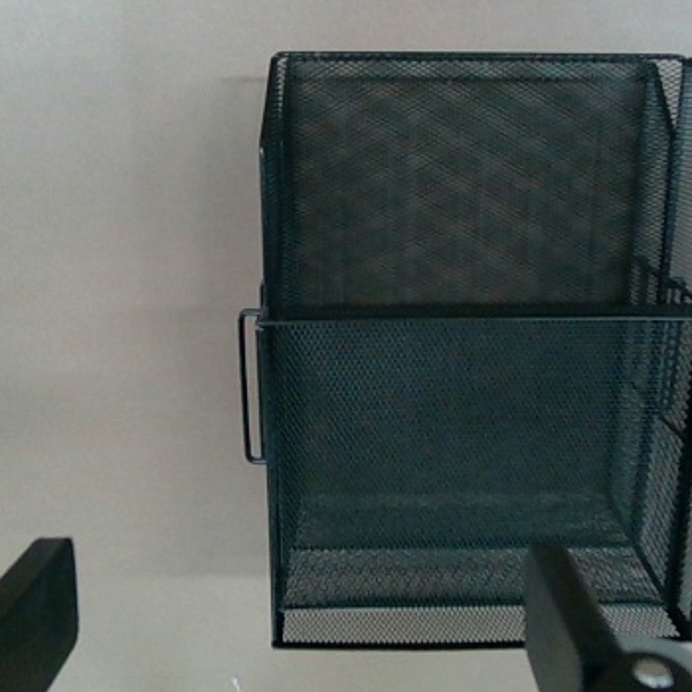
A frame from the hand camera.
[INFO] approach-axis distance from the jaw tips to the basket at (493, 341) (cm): 38.4
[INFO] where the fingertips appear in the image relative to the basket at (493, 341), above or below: below
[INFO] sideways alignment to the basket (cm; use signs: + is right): +11.1
